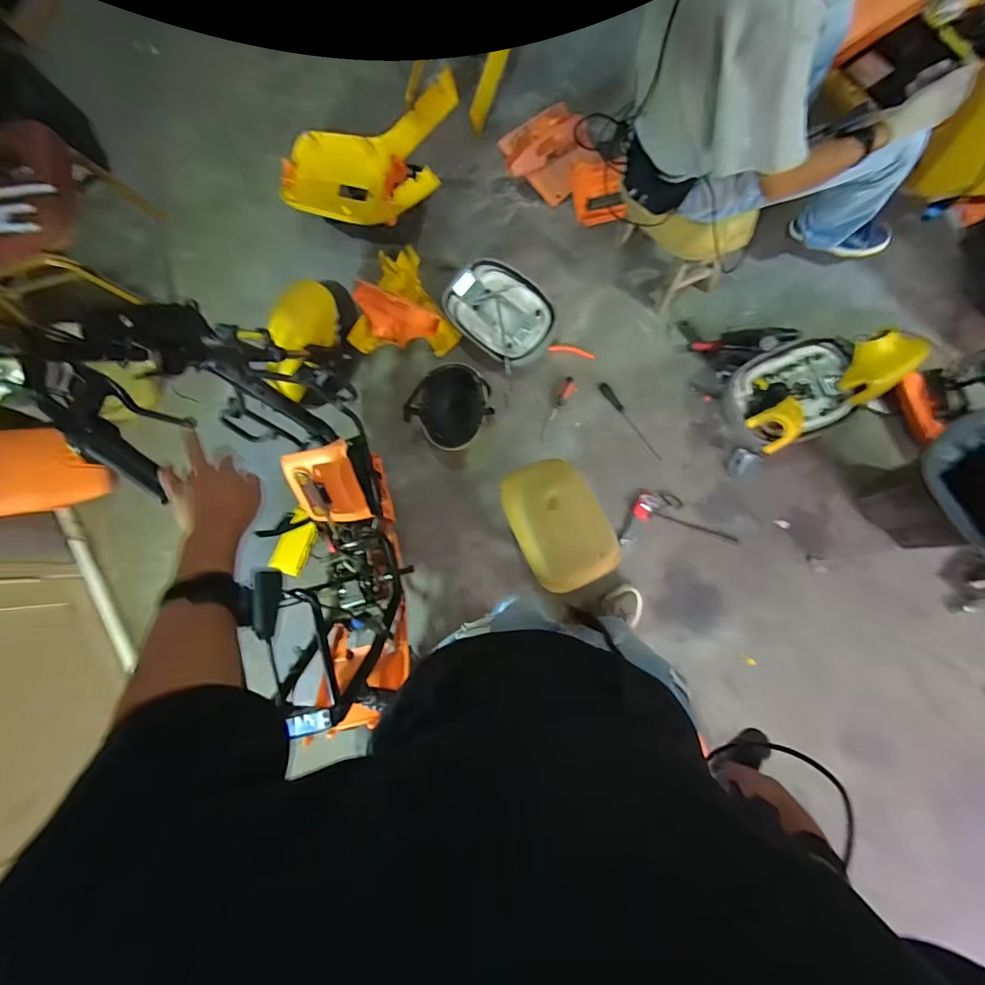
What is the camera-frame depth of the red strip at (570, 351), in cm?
147.1
